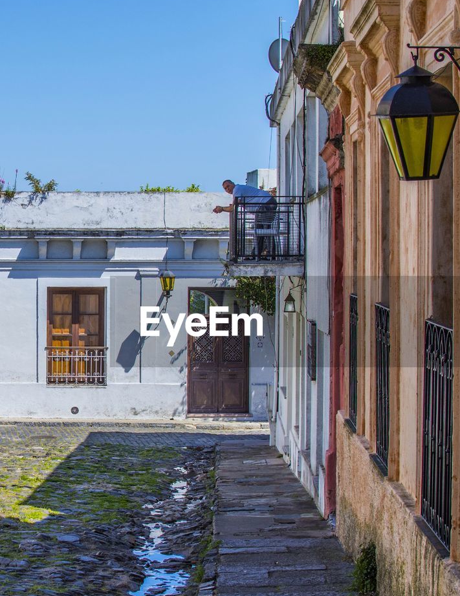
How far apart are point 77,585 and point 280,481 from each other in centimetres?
544

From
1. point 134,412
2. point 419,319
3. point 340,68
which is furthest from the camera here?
point 134,412

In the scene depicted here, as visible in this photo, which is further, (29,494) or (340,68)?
(29,494)

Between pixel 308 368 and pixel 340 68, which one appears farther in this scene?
pixel 308 368

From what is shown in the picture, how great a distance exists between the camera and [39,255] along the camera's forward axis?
22.4 meters

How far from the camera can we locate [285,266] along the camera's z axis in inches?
552

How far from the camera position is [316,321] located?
462 inches

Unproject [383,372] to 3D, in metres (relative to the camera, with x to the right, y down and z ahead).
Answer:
(1.07, 0.52, 7.52)

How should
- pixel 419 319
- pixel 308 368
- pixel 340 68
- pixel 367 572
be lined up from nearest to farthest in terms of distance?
pixel 419 319 < pixel 367 572 < pixel 340 68 < pixel 308 368

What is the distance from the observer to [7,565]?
9162 mm

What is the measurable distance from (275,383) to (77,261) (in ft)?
20.5

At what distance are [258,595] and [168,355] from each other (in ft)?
47.9

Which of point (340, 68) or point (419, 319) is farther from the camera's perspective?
point (340, 68)

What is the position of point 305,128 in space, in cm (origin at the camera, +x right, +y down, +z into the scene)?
(89, -201, 1288)

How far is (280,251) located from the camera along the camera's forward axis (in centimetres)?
1440

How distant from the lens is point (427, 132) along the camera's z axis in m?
4.65

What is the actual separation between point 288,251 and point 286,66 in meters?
2.88

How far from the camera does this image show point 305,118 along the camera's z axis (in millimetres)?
12838

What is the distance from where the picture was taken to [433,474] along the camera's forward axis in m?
5.66

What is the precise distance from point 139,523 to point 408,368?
6.20m

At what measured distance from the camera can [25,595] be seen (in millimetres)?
8115

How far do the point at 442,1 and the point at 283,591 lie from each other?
13.9ft

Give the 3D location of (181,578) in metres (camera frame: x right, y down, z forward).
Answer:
(-0.42, 2.45, 9.36)
